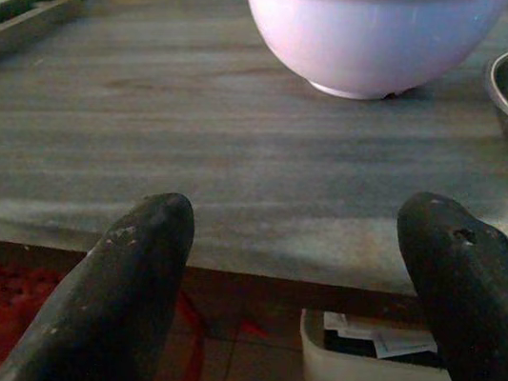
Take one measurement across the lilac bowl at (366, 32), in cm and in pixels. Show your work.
Real size ≈ 11.1 cm
Edges: (259, 32), (489, 32)
Size in pixels = 489 − 259 = 230 px
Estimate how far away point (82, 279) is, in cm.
6.3
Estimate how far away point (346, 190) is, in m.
0.158
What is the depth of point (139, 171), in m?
0.168
